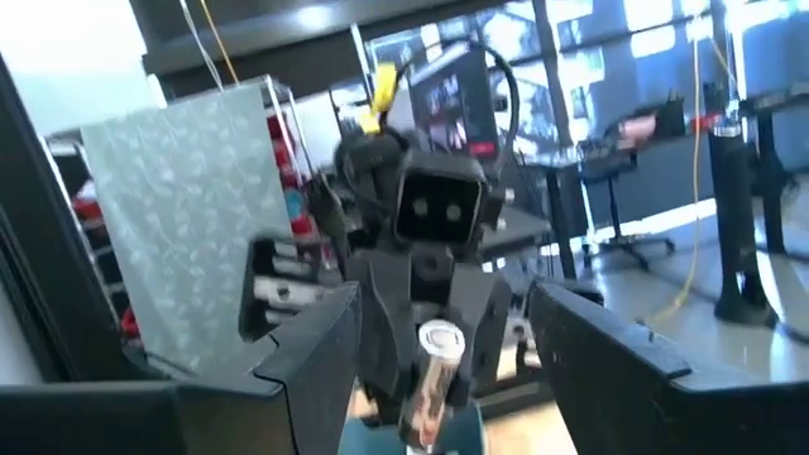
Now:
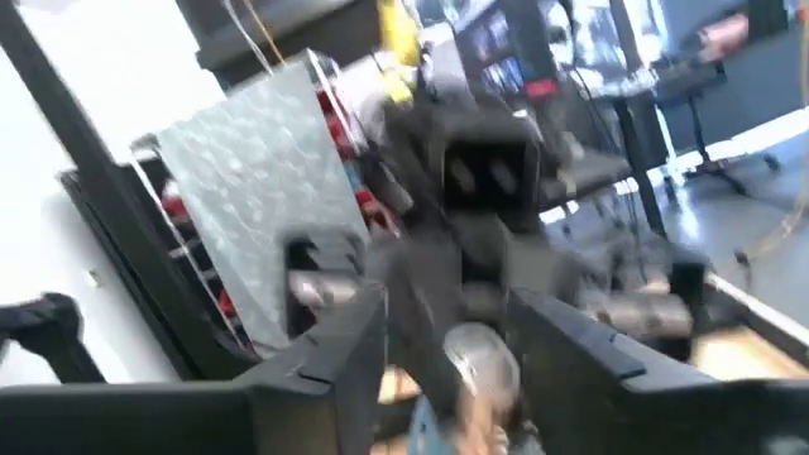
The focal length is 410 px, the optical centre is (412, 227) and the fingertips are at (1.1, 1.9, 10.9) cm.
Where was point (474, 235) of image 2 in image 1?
[424, 260]
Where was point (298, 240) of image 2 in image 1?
[266, 242]
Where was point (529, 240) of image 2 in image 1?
[471, 271]
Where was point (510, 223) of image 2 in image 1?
[455, 253]
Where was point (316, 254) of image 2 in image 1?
[276, 261]
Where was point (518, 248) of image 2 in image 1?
[462, 277]
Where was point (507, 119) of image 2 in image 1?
[460, 161]
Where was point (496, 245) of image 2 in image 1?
[444, 271]
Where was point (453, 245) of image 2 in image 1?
[406, 267]
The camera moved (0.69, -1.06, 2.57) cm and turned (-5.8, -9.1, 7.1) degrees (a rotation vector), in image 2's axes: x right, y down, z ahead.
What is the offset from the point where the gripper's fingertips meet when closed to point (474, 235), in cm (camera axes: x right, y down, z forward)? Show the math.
Match in image 1: (424, 260)
Lens distortion: small
With the camera's turn undone = (424, 260) rotated by (5.8, 9.1, -7.1) degrees = (491, 213)
Shift in y = 213 - 235 = -22 px
Pixels from centre = 213 - 227 = -14 px
Depth = (focal length * move down - pixels from centre * move ahead) / shift = (410 * (-1.06) - (-14) * 2.57) / (-22) = (-434.6 - (-35.98)) / (-22) = -398.62 / (-22) = 18.1 cm
Right of the camera = (x - centre x) * depth / focal length = (474 - 412) * 18.1 / 410 = 2.7 cm
Down from the camera = (y - centre y) * depth / focal length = (235 - 227) * 18.1 / 410 = 0.4 cm
From the fingertips = (right, down, depth) - fingertips = (2.7, 0.4, 18.1) - (1.1, 1.9, 10.9) = (1.6, -1.5, 7.2) cm
Between the fingers? no
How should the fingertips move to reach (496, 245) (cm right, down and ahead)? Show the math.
Match in image 1: (444, 271)
Lens distortion: small
With the camera's turn undone = (444, 271) rotated by (5.8, 9.1, -7.1) degrees = (513, 221)
Shift in y = 221 - 245 = -24 px
Pixels from centre = 221 - 227 = -6 px
Depth = (focal length * move down - pixels from centre * move ahead) / shift = (410 * (-1.06) - (-6) * 2.57) / (-24) = (-434.6 - (-15.42)) / (-24) = -419.18 / (-24) = 17.5 cm
Right of the camera = (x - centre x) * depth / focal length = (496 - 412) * 17.5 / 410 = 3.6 cm
Down from the camera = (y - centre y) * depth / focal length = (245 - 227) * 17.5 / 410 = 0.8 cm
From the fingertips = (right, down, depth) - fingertips = (3.6, 0.8, 17.5) - (1.1, 1.9, 10.9) = (2.5, -1.1, 6.6) cm
Between the fingers? no
